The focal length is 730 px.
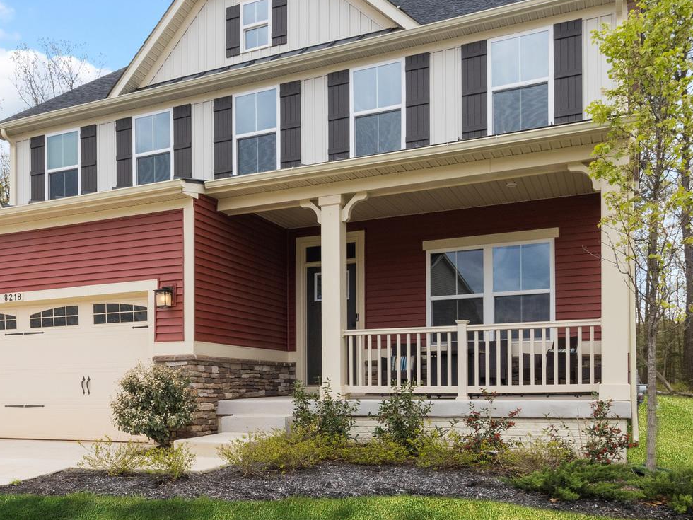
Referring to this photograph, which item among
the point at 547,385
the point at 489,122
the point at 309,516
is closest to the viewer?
the point at 309,516

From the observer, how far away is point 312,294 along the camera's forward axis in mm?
12271

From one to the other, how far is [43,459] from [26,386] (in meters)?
2.71

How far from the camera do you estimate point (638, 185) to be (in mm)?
6558

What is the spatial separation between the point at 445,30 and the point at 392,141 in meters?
1.79

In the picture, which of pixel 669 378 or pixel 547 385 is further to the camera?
pixel 669 378

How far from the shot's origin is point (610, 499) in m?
5.80

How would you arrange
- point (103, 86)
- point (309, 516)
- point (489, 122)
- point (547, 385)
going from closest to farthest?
point (309, 516) → point (547, 385) → point (489, 122) → point (103, 86)

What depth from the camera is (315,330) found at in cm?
1229

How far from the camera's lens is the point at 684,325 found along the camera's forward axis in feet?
70.3

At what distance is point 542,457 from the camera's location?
6973mm

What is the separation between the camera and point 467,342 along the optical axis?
10165 mm

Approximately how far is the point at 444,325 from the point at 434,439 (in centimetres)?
411

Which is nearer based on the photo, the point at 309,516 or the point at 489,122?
the point at 309,516

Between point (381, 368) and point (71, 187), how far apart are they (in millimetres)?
6911

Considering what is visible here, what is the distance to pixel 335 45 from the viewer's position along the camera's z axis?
1162 cm

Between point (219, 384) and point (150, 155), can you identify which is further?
point (150, 155)

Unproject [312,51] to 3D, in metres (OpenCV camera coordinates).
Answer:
(-0.56, -3.31, 11.58)

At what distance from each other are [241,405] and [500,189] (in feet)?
15.1

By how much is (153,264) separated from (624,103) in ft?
20.5

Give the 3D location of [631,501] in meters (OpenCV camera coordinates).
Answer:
(2.06, 1.77, 5.77)

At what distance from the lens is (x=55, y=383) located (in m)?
10.5

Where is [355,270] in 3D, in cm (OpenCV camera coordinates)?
(10, 16, 1168)
